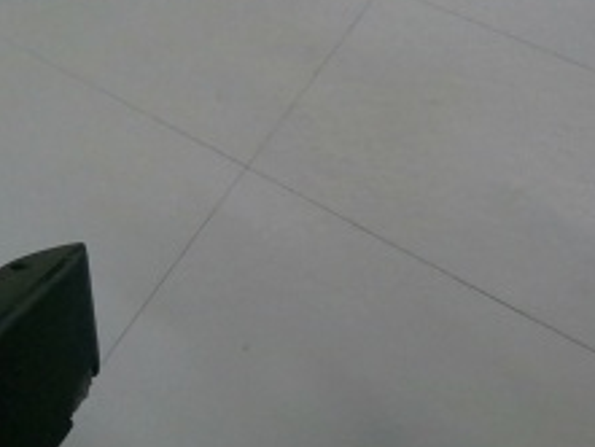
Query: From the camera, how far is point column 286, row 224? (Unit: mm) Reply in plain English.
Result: Along the camera's viewing axis, point column 286, row 224 is 185 mm out.
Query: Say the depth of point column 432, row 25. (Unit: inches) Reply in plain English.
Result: The z-distance from the camera to point column 432, row 25 is 8.4 in.
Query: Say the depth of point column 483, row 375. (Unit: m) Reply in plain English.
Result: Measured from the camera, point column 483, row 375 is 0.161 m away.
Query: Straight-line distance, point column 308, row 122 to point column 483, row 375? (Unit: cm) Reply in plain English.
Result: Going straight from point column 308, row 122 to point column 483, row 375 covers 9.9 cm.
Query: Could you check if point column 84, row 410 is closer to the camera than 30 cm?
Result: yes
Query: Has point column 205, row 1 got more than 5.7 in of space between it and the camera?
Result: yes
